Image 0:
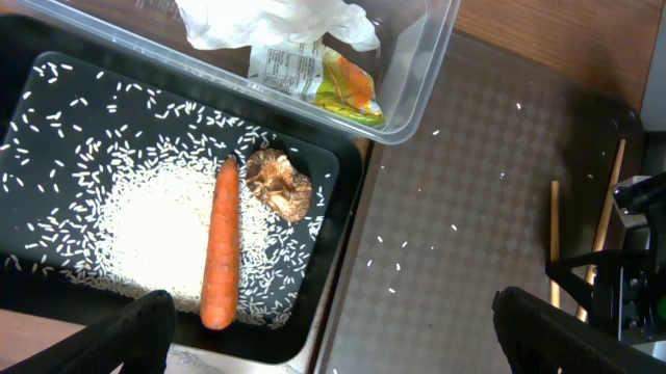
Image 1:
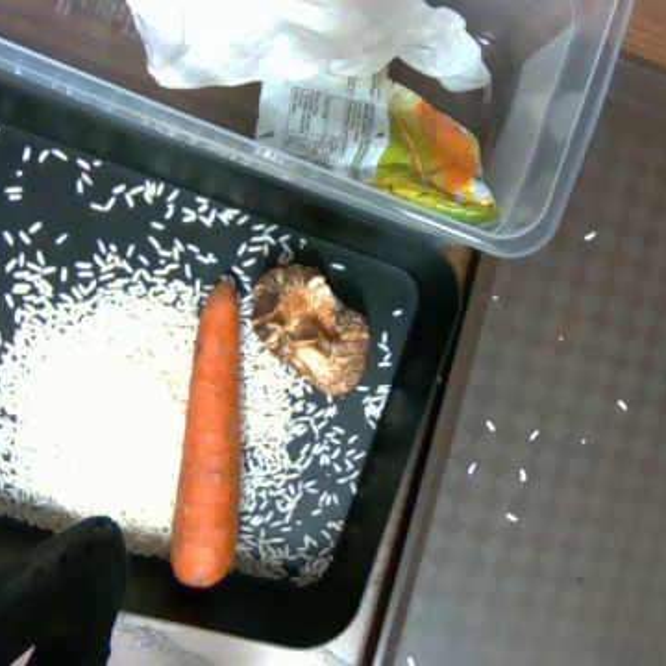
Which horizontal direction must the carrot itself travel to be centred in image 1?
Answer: Right.
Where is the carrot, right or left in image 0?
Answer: Left.
